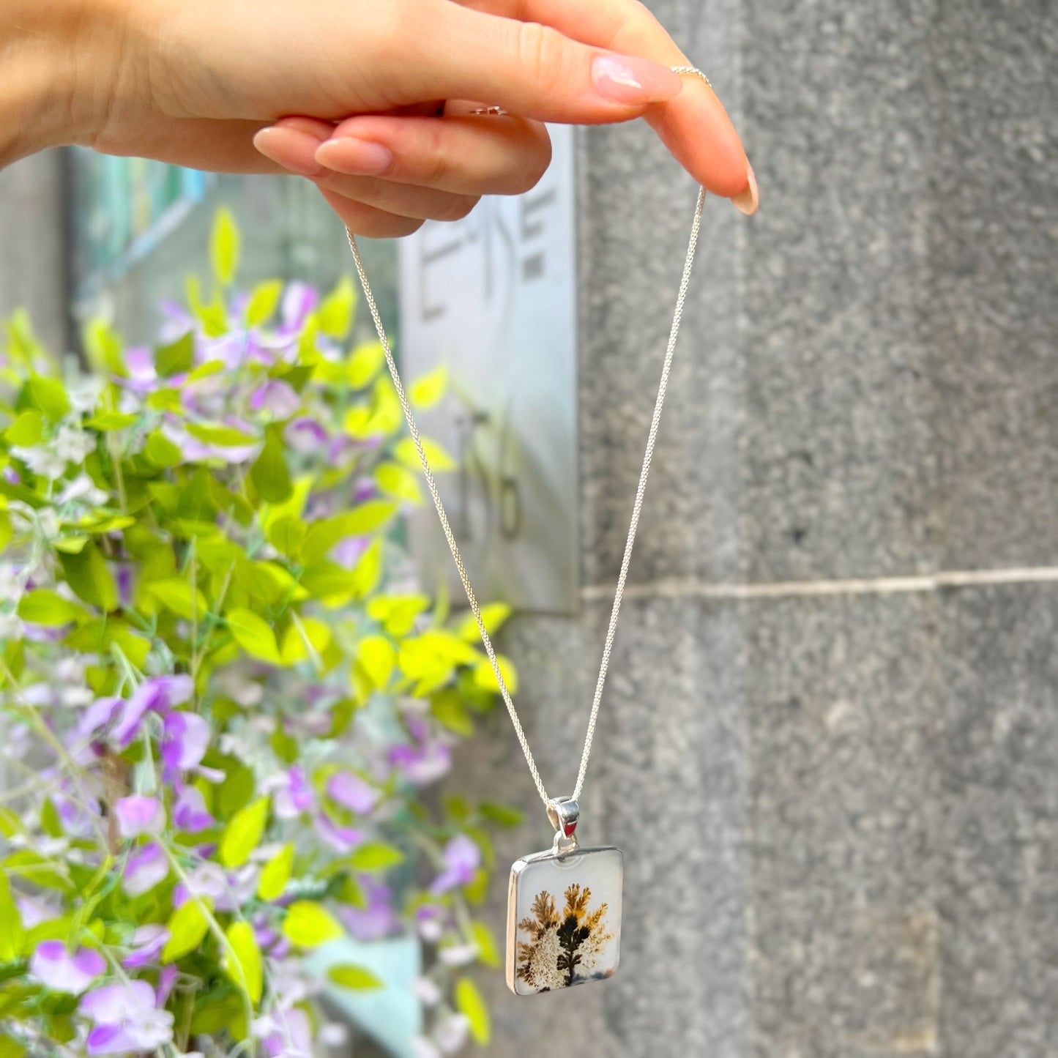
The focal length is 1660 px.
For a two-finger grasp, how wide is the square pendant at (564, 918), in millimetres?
~24 mm
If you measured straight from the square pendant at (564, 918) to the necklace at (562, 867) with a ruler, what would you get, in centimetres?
~1.0 cm
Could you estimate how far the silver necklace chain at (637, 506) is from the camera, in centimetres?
~33.1 cm
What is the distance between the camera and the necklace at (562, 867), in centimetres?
~32.7 cm
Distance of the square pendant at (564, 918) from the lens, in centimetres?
~32.8 cm
